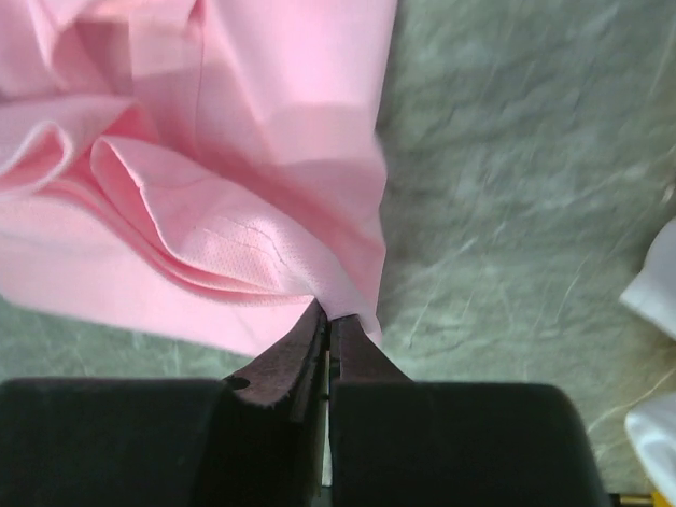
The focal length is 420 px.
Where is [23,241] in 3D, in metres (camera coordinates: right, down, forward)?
(-0.168, -0.006, 0.227)

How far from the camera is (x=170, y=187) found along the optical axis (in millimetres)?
162

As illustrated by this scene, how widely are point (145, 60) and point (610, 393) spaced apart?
31.7 cm

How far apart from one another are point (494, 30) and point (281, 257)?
11.5cm

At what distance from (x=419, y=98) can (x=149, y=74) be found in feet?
0.366

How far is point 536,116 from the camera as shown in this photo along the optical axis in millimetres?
171

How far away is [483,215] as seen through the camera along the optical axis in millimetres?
202

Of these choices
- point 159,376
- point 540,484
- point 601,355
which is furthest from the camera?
point 159,376

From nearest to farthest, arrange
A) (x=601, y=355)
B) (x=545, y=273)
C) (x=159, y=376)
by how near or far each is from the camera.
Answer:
(x=545, y=273) → (x=601, y=355) → (x=159, y=376)

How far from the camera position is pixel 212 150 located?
0.614 feet

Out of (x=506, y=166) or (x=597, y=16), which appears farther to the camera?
(x=506, y=166)

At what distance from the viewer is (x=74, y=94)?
0.573 ft

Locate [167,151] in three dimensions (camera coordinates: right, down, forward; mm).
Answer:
(-68, -41, 169)

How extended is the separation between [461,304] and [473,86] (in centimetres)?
11.9

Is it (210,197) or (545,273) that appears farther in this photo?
(545,273)

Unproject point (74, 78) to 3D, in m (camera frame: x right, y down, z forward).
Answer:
(-0.108, -0.072, 0.175)

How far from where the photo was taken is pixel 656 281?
17.9cm

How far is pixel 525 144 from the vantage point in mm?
178

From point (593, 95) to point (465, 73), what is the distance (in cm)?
5.1

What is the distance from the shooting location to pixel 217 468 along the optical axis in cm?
3.5

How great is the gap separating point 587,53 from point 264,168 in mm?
136

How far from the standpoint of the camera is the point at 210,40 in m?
0.163

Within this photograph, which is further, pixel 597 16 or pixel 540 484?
pixel 597 16
